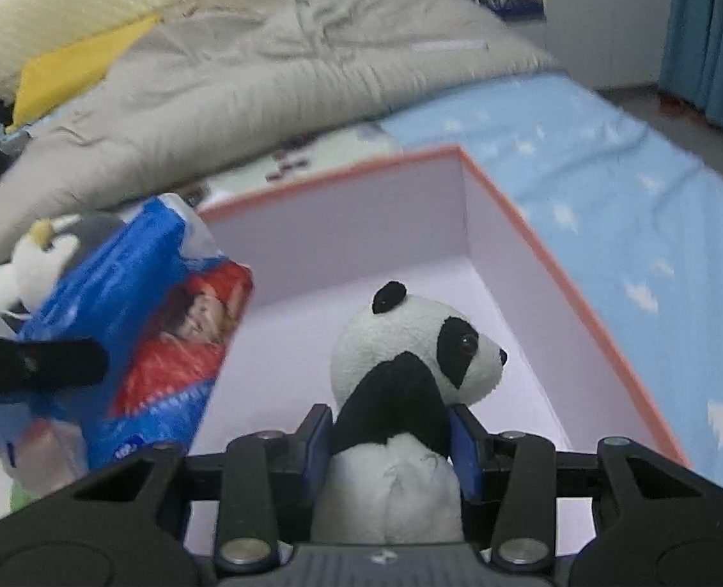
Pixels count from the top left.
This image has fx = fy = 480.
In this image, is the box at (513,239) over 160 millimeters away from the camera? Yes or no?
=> Yes.
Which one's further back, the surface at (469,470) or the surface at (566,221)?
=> The surface at (566,221).
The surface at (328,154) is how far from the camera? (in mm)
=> 635 millimeters.
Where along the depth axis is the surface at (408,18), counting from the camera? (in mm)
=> 992 millimeters.
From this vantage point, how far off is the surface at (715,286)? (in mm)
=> 358 millimeters.
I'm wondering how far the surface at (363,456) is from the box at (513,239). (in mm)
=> 229 millimeters.
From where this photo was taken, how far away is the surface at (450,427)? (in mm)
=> 122 millimeters.
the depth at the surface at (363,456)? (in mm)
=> 111 millimeters.
